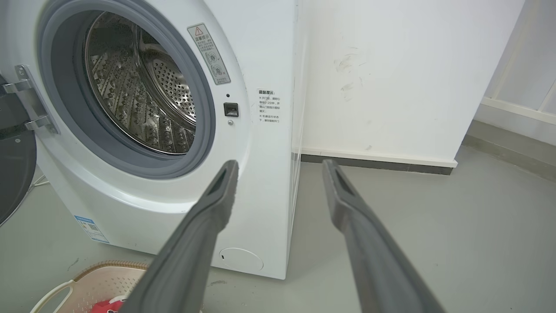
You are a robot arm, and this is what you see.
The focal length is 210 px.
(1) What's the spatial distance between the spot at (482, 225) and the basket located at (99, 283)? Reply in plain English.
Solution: The actual distance between the spot at (482, 225) and the basket located at (99, 283) is close to 116.2 cm.
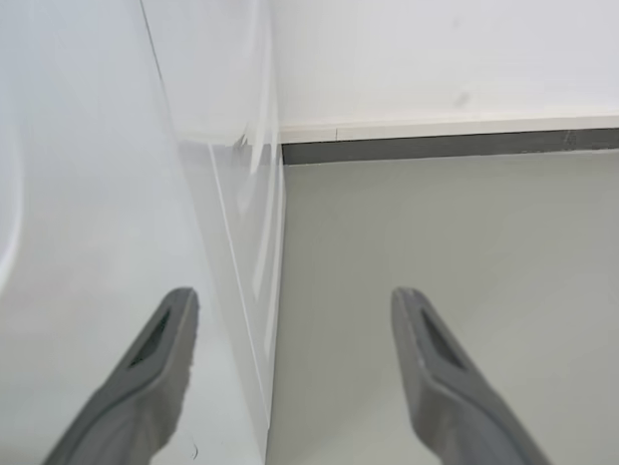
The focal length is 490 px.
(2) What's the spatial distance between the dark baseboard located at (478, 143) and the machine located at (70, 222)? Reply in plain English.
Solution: The actual distance between the dark baseboard located at (478, 143) and the machine located at (70, 222) is close to 78.3 cm.
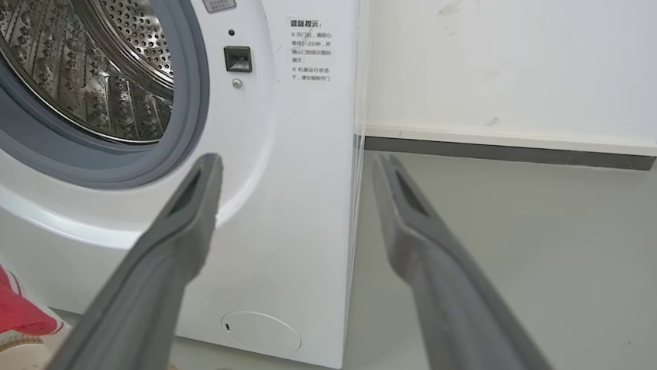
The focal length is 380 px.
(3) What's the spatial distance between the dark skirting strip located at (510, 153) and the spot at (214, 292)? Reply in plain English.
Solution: The actual distance between the dark skirting strip located at (510, 153) and the spot at (214, 292) is close to 79.8 cm.
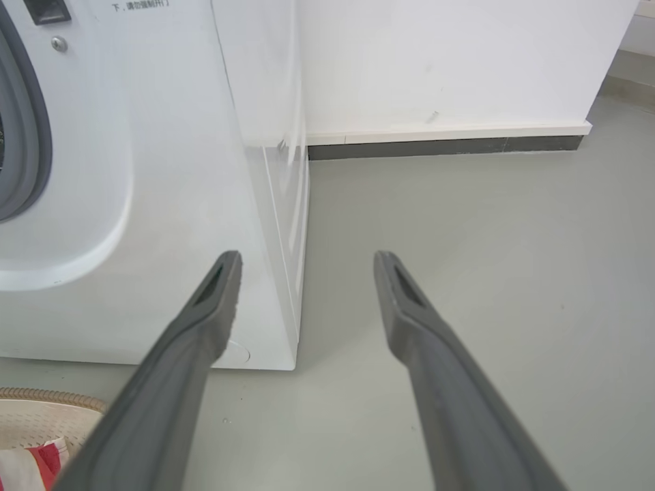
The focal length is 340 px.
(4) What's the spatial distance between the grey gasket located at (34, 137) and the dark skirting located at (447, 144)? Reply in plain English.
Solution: The actual distance between the grey gasket located at (34, 137) and the dark skirting located at (447, 144) is close to 84.3 cm.
